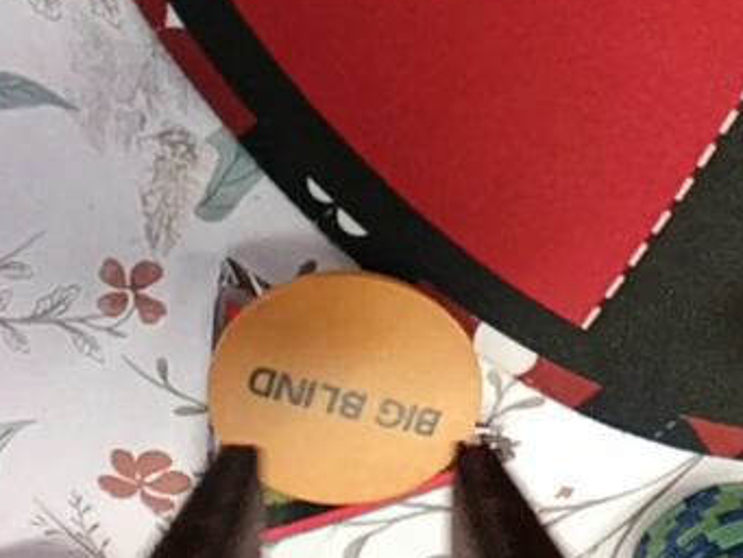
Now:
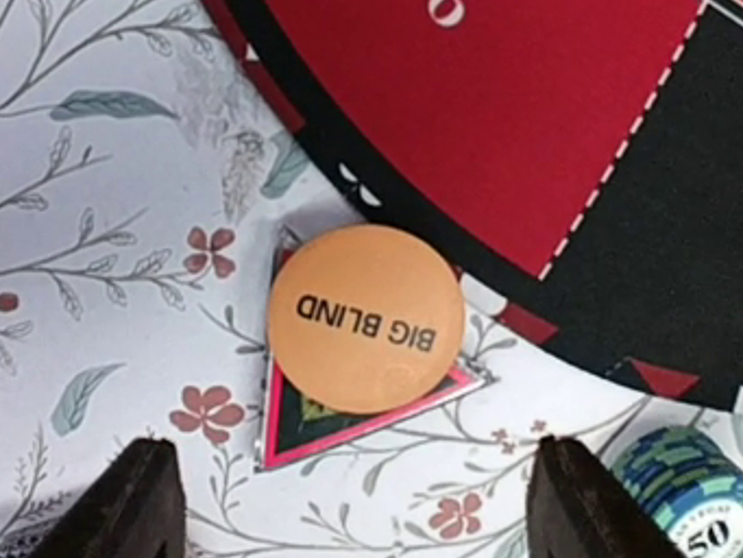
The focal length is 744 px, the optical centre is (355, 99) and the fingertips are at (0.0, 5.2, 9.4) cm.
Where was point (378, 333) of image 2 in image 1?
[362, 415]
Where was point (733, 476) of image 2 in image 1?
out of view
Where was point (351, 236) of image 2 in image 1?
[322, 289]
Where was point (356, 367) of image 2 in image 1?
[332, 455]
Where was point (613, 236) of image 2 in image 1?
[682, 269]
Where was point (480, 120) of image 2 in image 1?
[513, 116]
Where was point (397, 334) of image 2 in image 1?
[388, 416]
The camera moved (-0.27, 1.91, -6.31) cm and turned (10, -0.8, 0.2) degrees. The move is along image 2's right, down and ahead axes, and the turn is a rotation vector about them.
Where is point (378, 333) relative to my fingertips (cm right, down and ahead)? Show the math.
Match in image 1: (362, 415)
Lens distortion: large, but it has little effect on this depth
With the camera's turn undone = (362, 415) rotated by (-10, 0.8, -0.2) degrees = (375, 582)
Parallax in y = 582 - 333 = 249 px
Pixels from centre = 582 - 99 = 483 px
Depth = (focal length × move down - pixels from centre × move ahead) / parallax = (744 × 1.91 - 483 × (-6.31)) / 249 = (1421.04 - (-3047.73)) / 249 = 4468.77 / 249 = 17.9 cm
Right of the camera ≈ 0.6 cm
Down from the camera ≈ 5.9 cm
Offset = (right, down, depth) - fingertips = (0.6, 5.9, 17.9) - (0.0, 5.2, 9.4) = (0.6, 0.7, 8.5) cm
If I closed now, would that point be between the fingertips? no
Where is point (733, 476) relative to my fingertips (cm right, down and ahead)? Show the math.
Match in image 1: out of view, so can't triangulate
Estimated depth ≈ 16.0 cm
Right of the camera ≈ 9.9 cm
Down from the camera ≈ 9.9 cm
Offset = (right, down, depth) - fingertips = (9.9, 9.9, 16.0) - (0.0, 5.2, 9.4) = (9.9, 4.7, 6.6) cm
If I closed now, would that point be between the fingertips? no
